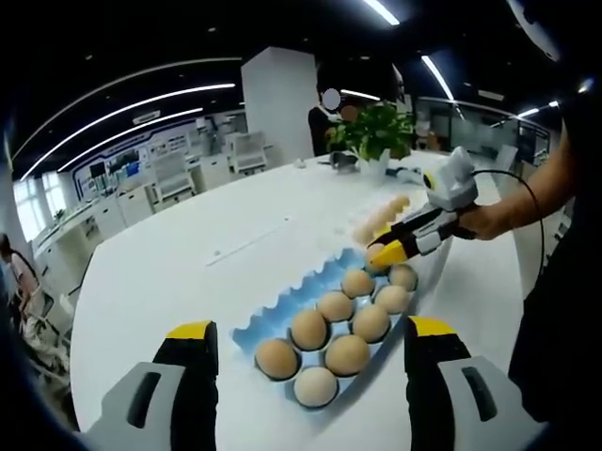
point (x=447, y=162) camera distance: 200 millimetres
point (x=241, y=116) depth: 5399 millimetres
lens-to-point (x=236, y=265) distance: 375 millimetres
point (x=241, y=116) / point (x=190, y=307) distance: 6611 millimetres
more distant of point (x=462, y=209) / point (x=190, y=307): point (x=190, y=307)
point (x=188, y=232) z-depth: 522 millimetres
